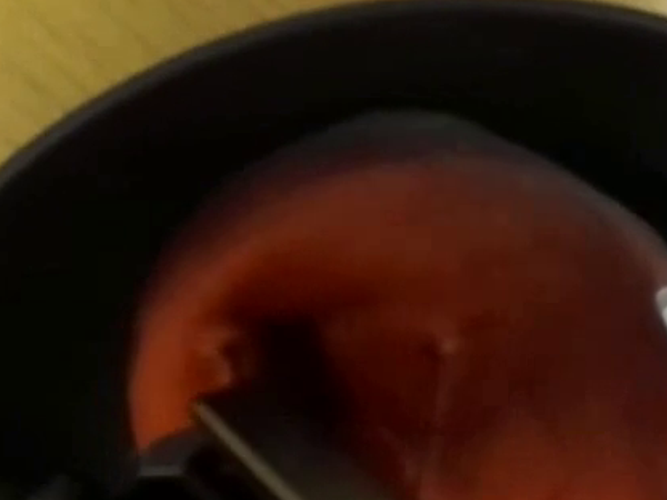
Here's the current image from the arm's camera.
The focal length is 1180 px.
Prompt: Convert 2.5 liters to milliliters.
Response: 2,500 milliliters

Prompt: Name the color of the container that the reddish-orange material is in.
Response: Black

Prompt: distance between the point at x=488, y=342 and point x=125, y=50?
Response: approximately 90 mm

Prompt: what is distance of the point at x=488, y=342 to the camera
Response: approximately 138 mm

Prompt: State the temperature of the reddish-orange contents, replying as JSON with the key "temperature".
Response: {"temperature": "cannot tell from the photo"}

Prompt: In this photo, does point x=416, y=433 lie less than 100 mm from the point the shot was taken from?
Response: no

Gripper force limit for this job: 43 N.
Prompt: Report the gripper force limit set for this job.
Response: The gripper force limit is 43 N.

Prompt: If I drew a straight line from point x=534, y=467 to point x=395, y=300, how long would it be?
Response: approximately 27 mm

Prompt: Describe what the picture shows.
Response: A blurry close-up shows a round black container with something reddish-orange inside, a dark tool or gripper part reaching in from the bottom, and a yellowish-tan surface behind.

